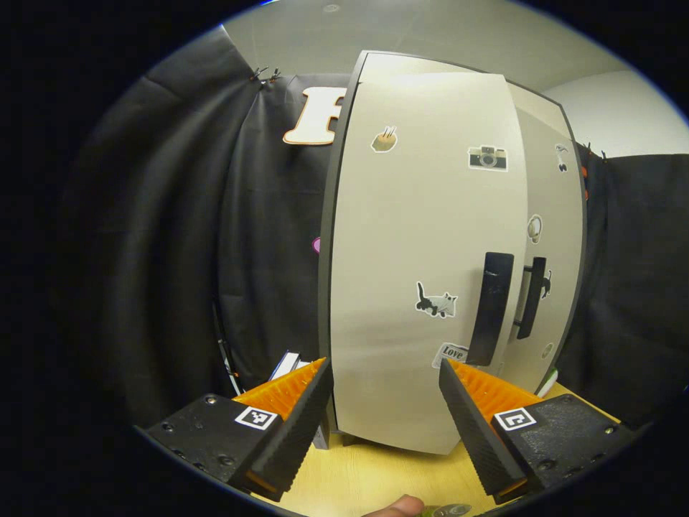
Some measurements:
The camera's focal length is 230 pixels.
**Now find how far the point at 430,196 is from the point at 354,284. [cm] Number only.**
15.1

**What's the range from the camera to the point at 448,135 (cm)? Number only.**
20.4

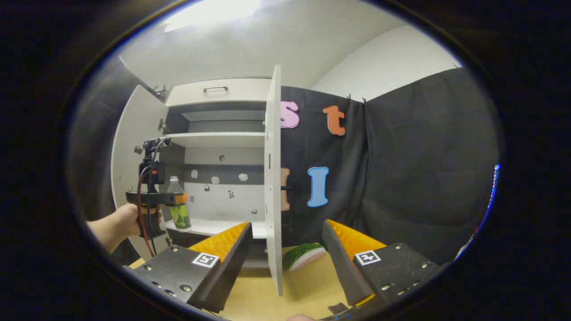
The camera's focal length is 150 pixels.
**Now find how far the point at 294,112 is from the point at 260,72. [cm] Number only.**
174.3

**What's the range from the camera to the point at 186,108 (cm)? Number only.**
49.0

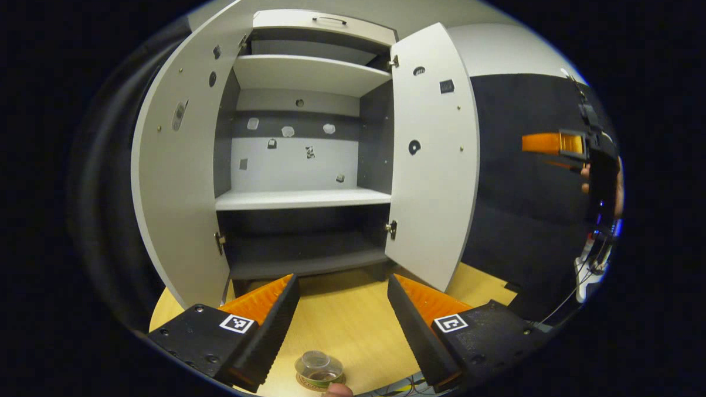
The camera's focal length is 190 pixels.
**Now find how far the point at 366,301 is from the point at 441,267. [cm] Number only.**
24.9

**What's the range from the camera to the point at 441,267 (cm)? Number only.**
33.6

